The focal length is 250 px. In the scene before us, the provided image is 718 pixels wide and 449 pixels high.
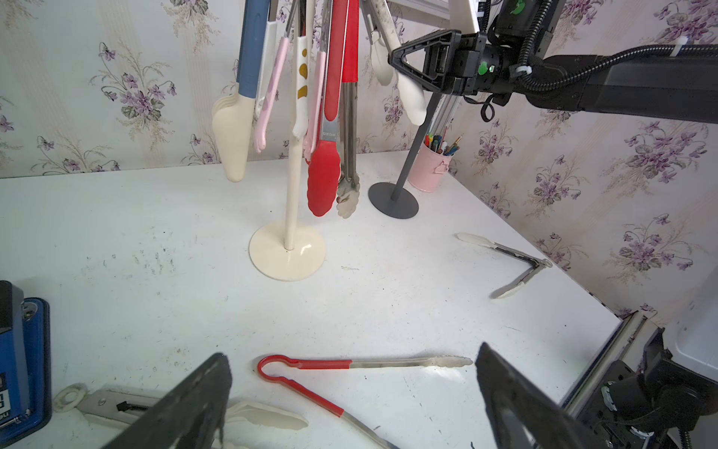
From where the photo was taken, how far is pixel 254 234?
0.475 meters

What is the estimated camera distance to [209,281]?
15.49 inches

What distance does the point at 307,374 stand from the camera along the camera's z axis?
1.109 ft

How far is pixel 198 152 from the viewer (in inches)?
22.87

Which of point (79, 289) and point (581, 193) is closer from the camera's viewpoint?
point (79, 289)

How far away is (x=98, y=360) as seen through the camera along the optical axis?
293mm

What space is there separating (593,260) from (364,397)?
71.1 cm

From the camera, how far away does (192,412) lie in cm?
7.4

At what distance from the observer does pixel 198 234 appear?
448 millimetres

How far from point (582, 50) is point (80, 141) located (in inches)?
43.55

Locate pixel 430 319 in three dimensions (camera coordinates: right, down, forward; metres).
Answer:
(0.135, 0.163, 0.445)

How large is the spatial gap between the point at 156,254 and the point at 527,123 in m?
0.947

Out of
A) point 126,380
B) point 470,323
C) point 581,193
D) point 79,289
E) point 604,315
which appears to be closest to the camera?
point 126,380

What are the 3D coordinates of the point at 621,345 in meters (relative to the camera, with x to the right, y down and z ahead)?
(0.547, 0.239, 0.515)

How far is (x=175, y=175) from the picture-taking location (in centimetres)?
53.4

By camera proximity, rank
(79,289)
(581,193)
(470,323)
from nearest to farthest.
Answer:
(79,289)
(470,323)
(581,193)

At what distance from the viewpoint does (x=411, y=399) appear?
13.71 inches

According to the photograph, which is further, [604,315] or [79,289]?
[604,315]

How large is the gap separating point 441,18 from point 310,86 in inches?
26.07

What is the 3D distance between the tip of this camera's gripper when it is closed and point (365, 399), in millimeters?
295

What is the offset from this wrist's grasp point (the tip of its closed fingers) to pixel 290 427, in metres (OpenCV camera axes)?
(-0.076, 0.175, 0.199)

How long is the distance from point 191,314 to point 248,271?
9.6 centimetres

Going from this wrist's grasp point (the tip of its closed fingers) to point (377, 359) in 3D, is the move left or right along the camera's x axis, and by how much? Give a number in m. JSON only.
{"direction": "right", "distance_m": 0.034}

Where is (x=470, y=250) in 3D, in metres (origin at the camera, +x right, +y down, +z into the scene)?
(0.279, 0.066, 0.608)

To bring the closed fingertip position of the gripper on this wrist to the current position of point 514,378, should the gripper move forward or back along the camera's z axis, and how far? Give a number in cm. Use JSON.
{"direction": "back", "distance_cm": 2.0}

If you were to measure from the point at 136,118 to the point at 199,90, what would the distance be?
0.126 metres

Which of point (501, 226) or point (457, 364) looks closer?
point (457, 364)
